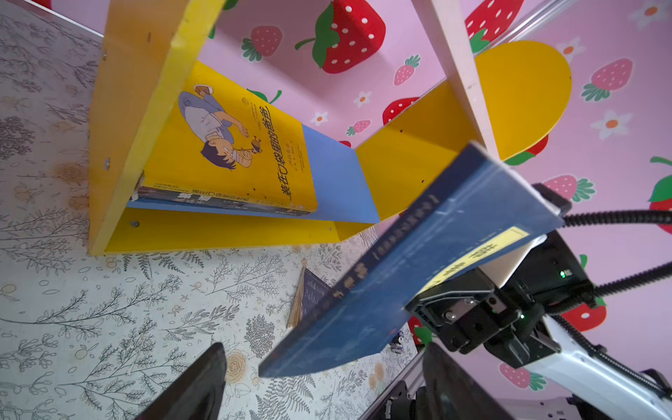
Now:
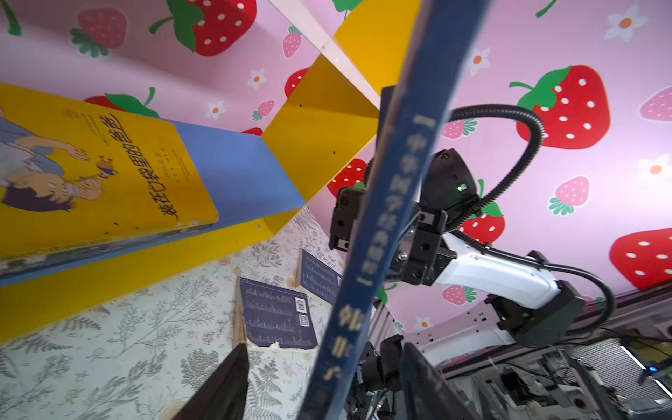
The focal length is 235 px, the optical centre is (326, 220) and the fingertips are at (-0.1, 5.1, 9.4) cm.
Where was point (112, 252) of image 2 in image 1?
[238, 210]
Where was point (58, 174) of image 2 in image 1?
[230, 142]
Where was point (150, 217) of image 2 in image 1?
[274, 192]
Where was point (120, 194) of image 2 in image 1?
[260, 167]
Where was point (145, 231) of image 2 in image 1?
[269, 202]
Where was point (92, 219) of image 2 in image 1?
[242, 181]
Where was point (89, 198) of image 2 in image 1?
[243, 165]
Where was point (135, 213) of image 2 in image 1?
[266, 185]
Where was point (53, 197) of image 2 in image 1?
[225, 158]
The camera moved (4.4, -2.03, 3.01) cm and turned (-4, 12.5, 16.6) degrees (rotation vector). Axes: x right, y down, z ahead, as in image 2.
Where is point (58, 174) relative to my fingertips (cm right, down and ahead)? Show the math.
In image 1: (230, 142)
Lens distortion: small
Without the rotation = (230, 142) rotated by (4, -12.5, -16.6) degrees = (135, 155)
Disparity in x = 135 − 58 = 77 px
Pixels from centre = 135 − 326 = -191 px
Depth = (focal length × move right − pixels from centre × move ahead) ÷ disparity = (235 × 4.4 − (-191) × 3.01) ÷ 77 = (1034 − (-574.91)) ÷ 77 = 1608.91 ÷ 77 = 20.9 cm
Right of the camera ≈ -23.9 cm
Down from the camera ≈ -3.9 cm
Offset = (right, down, depth) − fingertips = (-23.9, -3.9, 20.9) − (-0.1, 5.1, 9.4) = (-23.8, -9.0, 11.5) cm
Between the fingers? no
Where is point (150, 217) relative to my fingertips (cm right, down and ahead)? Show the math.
In image 1: (274, 192)
Lens distortion: small
Without the rotation = (274, 192) rotated by (4, -12.5, -16.6) degrees = (207, 198)
Disparity in x = 207 − 150 = 57 px
Pixels from centre = 207 − 326 = -119 px
Depth = (focal length × move right − pixels from centre × move ahead) ÷ disparity = (235 × 4.4 − (-119) × 3.01) ÷ 57 = (1034 − (-358.19)) ÷ 57 = 1392.19 ÷ 57 = 24.4 cm
Right of the camera = (x − centre x) × depth ÷ focal length = (150 − 326) × 24.4 ÷ 235 = -18.3 cm
Down from the camera = (y − centre y) × depth ÷ focal length = (217 − 220) × 24.4 ÷ 235 = -0.3 cm
Offset = (right, down, depth) − fingertips = (-18.3, -0.3, 24.4) − (-0.1, 5.1, 9.4) = (-18.2, -5.4, 15.0) cm
Between the fingers? no
